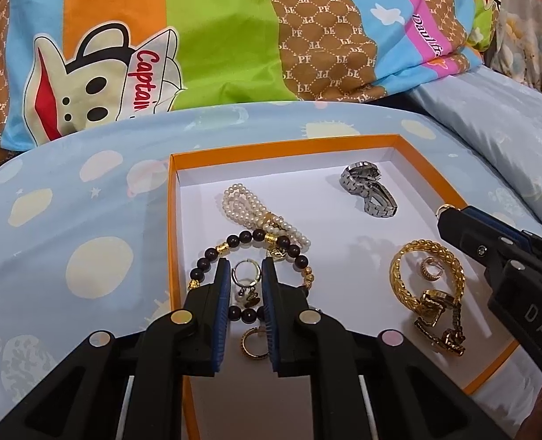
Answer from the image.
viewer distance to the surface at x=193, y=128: 26.0 cm.
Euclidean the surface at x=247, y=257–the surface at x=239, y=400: 8.5 cm.
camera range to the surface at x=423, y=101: 33.5 cm.
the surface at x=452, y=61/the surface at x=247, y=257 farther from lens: The surface at x=452, y=61.
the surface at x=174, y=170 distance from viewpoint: 18.4 cm.
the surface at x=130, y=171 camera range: 20.9 cm.
